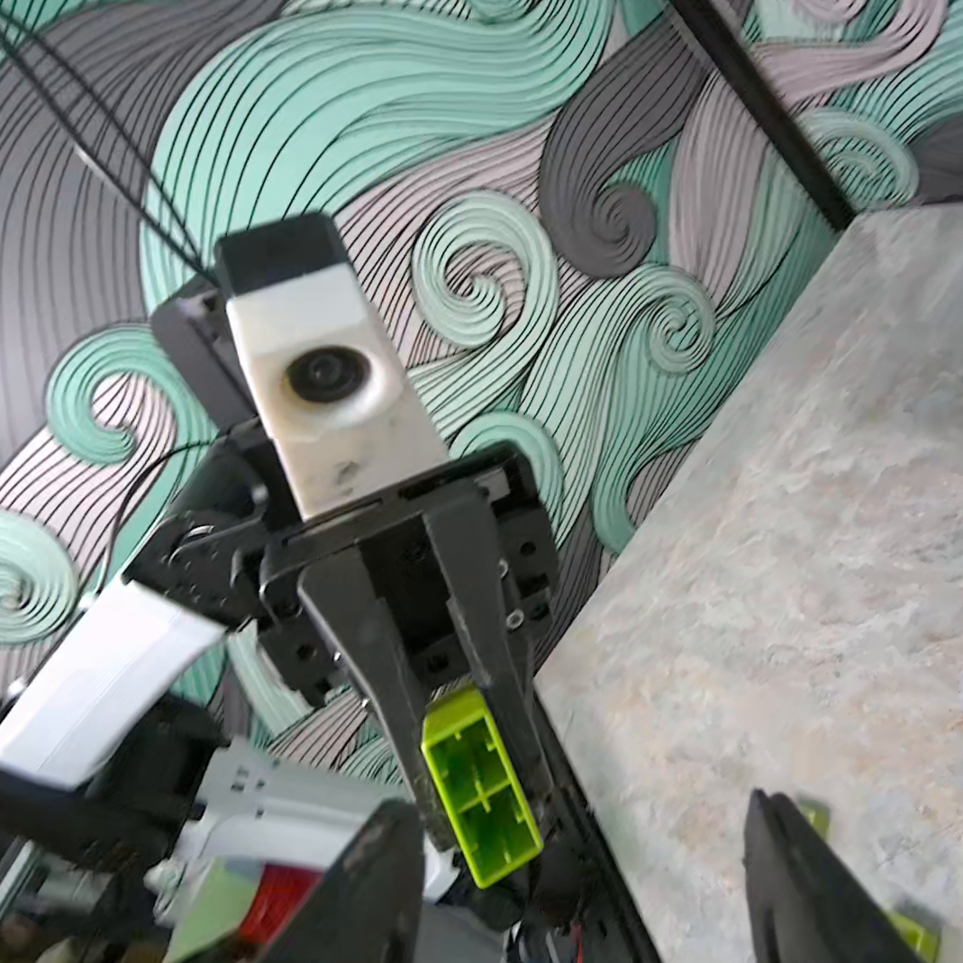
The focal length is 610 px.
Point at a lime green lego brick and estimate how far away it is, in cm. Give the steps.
Position in the image: (474, 776)
Opposite edges: (442, 800), (513, 771)
Size in the image = √((513 − 442)² + (800 − 771)²) = 77 px
Real size ≈ 1.8 cm
Depth = focal length × real size ÷ size in the image = 610 × 1.8 ÷ 77 = 14.3 cm
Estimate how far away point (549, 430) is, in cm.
78.0
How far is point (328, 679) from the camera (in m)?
0.22
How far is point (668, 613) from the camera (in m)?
0.66
